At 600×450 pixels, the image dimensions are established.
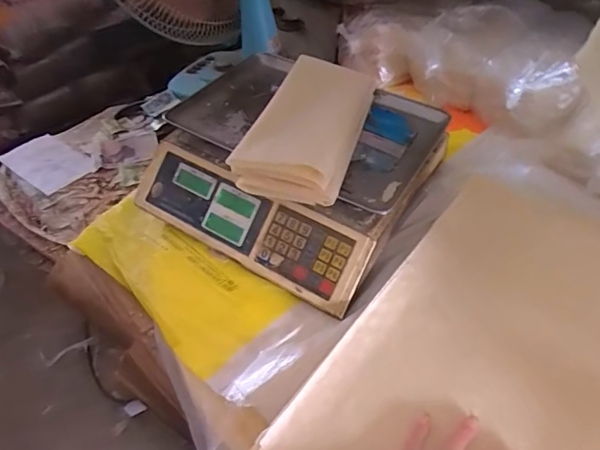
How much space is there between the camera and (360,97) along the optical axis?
561 millimetres

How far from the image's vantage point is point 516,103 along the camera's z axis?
2.174ft

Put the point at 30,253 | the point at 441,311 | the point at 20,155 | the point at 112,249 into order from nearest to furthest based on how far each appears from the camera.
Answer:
the point at 441,311
the point at 112,249
the point at 30,253
the point at 20,155

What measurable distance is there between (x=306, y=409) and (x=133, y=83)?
4.749ft

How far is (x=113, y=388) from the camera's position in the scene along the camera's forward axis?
38.83 inches

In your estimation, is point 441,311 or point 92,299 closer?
point 441,311

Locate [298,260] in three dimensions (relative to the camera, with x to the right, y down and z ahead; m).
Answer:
(-0.002, 0.042, 0.520)

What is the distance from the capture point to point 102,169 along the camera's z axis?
2.607ft

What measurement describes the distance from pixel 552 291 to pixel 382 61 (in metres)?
0.522

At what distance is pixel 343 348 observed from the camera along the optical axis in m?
0.458

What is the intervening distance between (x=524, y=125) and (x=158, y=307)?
1.985 feet

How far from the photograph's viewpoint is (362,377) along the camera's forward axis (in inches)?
17.48

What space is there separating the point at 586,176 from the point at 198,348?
557 millimetres

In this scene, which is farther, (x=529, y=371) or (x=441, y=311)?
(x=441, y=311)

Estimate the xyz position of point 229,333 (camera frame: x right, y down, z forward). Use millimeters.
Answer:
(-77, 119, 491)

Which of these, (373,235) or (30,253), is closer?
(373,235)

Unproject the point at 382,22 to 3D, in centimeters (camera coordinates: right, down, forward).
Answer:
(15.4, -37.7, 79.9)

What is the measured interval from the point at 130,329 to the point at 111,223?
169mm

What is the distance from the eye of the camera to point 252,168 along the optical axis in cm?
47.6

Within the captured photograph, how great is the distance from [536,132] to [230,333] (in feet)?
1.836

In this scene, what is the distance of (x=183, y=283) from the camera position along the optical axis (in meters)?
0.546

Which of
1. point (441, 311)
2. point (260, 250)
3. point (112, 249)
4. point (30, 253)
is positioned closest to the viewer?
point (441, 311)

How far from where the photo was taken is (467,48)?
0.756 metres
